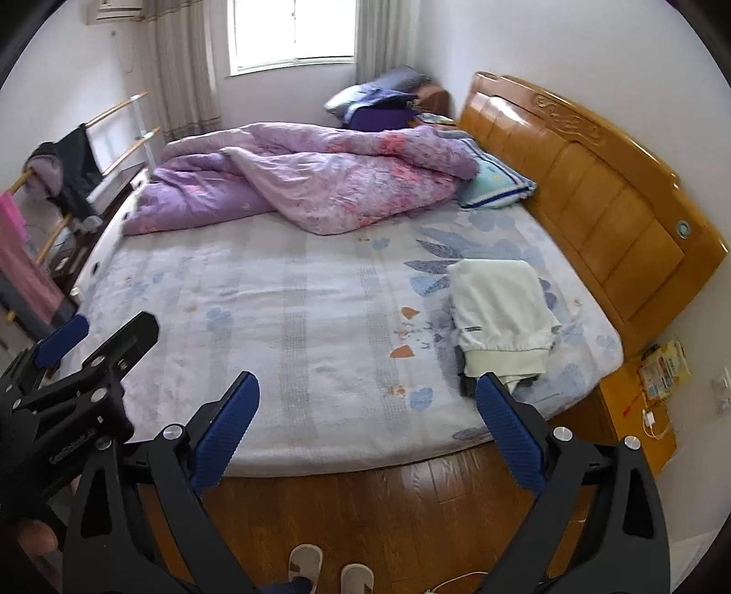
The wooden headboard at [594, 183] — depth?
726 millimeters

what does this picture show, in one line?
A gripper's view of a bedroom with a bed, bunched-up bedding and a folded garment on the sheet.

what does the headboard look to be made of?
It looks like varnished wood.

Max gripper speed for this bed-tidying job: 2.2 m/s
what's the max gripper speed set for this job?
It's set to 2.2 m/s.

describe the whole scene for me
A bedroom seen from above the side of a bed, with a black and blue gripper in the foreground. The bed has a pale patterned sheet, a rumpled pink and purple quilt near the window side, some pillows and a folded cream garment near the headboard. Clothes hang on a rail at the left, and someone's feet in slippers show at the bottom.

